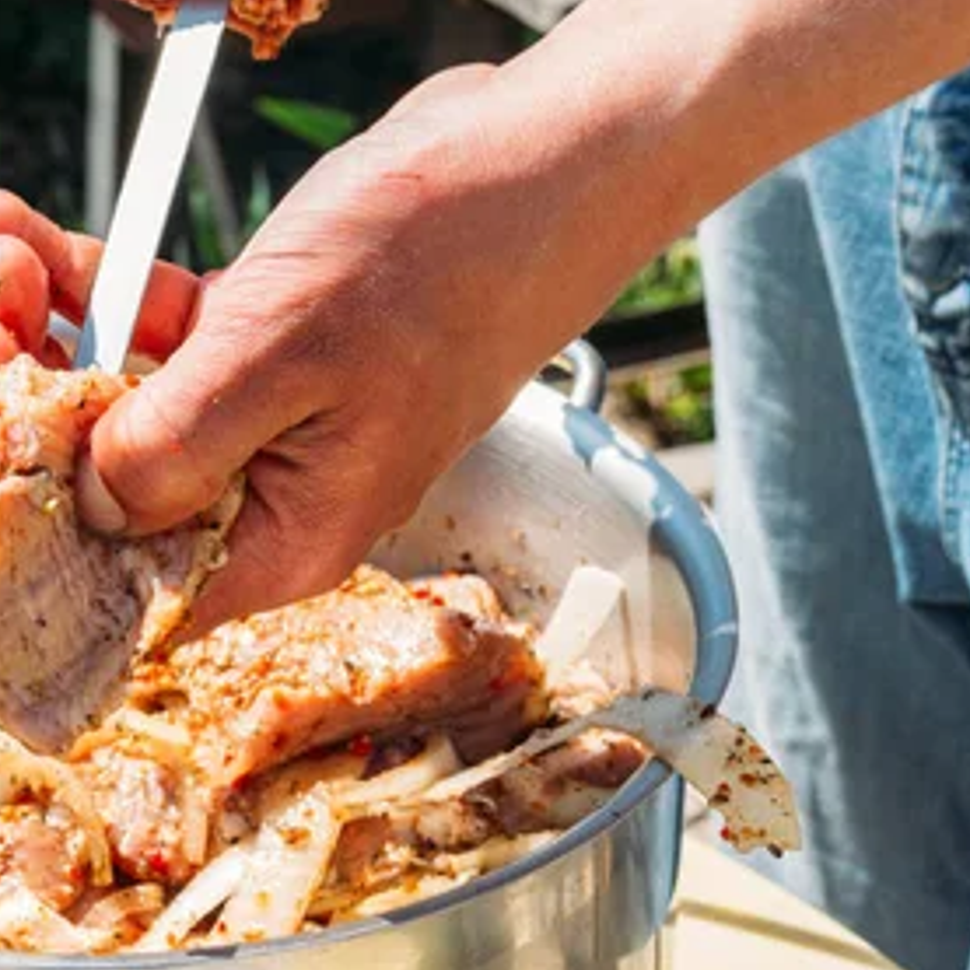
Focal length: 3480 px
Operator: what is distance of the marinated pork chunk located at x=29, y=551 to the camera
Give it in cm. No need to be exact.
Robot: 73
